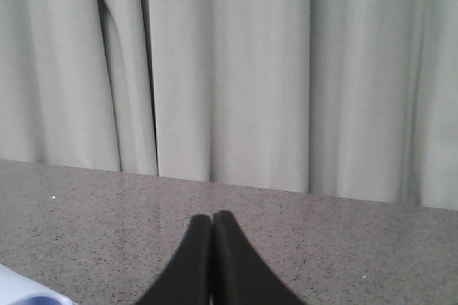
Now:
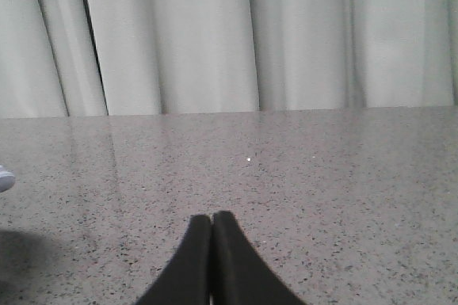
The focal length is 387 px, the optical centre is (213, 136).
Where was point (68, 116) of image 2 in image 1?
[121, 171]
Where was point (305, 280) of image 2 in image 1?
out of view
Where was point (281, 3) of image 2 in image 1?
[342, 93]
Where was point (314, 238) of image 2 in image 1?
out of view
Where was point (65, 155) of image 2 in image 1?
[116, 229]
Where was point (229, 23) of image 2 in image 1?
[287, 107]
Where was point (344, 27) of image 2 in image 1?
[405, 123]
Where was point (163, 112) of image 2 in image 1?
[211, 181]
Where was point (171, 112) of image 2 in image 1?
[219, 181]
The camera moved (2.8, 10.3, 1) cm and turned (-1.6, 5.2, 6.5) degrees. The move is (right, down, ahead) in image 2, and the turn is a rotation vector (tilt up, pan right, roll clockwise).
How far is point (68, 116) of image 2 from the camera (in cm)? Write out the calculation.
In image 1: (121, 171)
Lens distortion: small
Corrected for the turn = (121, 171) rotated by (1.6, -5.2, -6.5) degrees = (87, 173)
Shift in y = 173 - 116 = 57 px
Pixels from centre = 173 - 136 = 37 px
Depth = (focal length · move down - pixels from centre · move ahead) / shift = (387 · 10.3 - 37 · 1) / 57 = (3986.1 - 37) / 57 = 3949.1 / 57 = 69.3 cm
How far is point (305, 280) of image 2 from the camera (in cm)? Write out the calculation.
In image 1: out of view, so can't triangulate
Depth ≈ 25.2 cm
